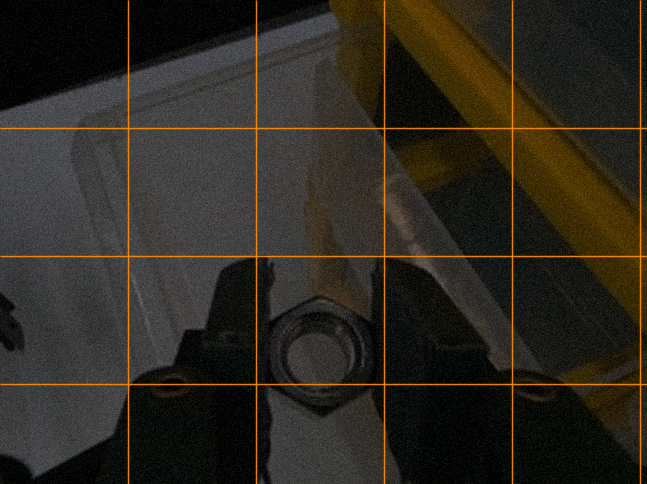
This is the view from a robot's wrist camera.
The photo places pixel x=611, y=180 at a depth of 118 mm.
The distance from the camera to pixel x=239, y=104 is 178 mm.
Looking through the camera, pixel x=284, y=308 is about 331 mm away.
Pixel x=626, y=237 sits 114 mm from the camera.
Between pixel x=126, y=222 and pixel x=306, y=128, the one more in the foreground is pixel x=126, y=222.
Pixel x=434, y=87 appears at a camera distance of 217 mm.
